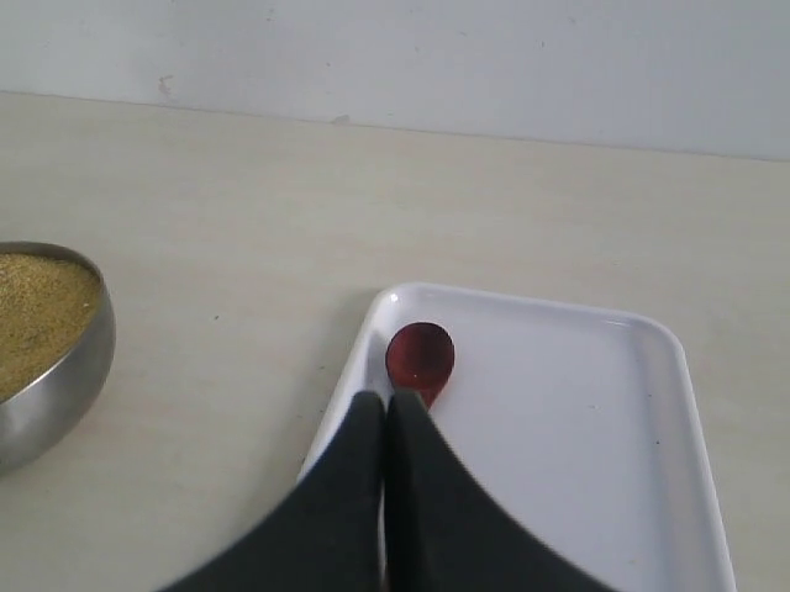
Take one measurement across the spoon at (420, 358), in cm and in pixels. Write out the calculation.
True span: about 4.2 cm
Edges: (391, 341), (450, 376)
Span in the image = sqrt((450 - 391)^2 + (376 - 341)^2) = 69 px
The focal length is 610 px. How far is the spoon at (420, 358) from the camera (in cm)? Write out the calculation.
Distance from the camera = focal length * true span / span in the image = 610 * 4.2 / 69 = 37.1 cm
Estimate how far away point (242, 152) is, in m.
0.637
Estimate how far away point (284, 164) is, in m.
0.611
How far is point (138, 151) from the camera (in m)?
0.639
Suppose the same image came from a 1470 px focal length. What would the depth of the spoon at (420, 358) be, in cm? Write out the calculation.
Distance from the camera = focal length * true span / span in the image = 1470 * 4.2 / 69 = 89.5 cm
